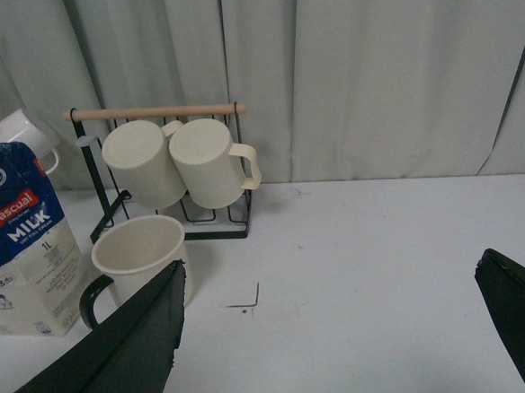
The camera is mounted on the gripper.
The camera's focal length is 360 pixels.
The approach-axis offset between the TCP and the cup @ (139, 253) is 10 inches.
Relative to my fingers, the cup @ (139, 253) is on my left.
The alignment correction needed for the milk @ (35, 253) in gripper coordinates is 10 inches left and 6 inches down.
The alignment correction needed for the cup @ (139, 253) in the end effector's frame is 7 inches left and 9 inches down.
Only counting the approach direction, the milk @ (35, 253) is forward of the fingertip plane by 7 inches.
